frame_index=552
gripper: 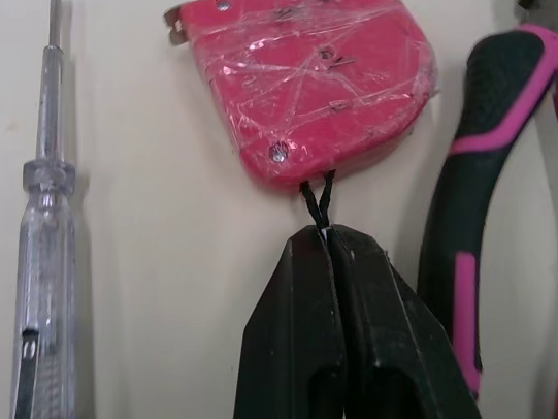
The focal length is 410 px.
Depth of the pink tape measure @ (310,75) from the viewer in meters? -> 0.102 meters
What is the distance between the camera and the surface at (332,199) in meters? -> 0.110 meters
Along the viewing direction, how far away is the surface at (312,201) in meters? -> 0.104 meters
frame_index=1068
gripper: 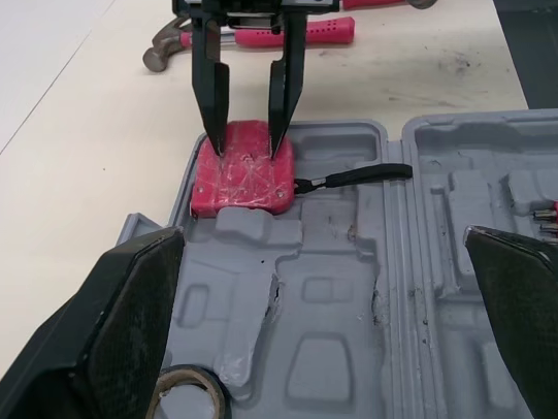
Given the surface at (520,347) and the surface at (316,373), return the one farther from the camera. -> the surface at (316,373)
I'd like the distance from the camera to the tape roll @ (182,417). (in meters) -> 0.177 meters
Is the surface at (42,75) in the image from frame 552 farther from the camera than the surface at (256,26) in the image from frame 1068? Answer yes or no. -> no
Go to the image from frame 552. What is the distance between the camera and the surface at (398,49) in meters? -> 0.104 meters
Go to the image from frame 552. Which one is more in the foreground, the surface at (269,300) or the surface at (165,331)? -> the surface at (269,300)
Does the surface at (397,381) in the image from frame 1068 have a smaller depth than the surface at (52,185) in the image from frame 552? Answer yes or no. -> no
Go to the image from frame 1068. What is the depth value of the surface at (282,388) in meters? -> 0.177 meters
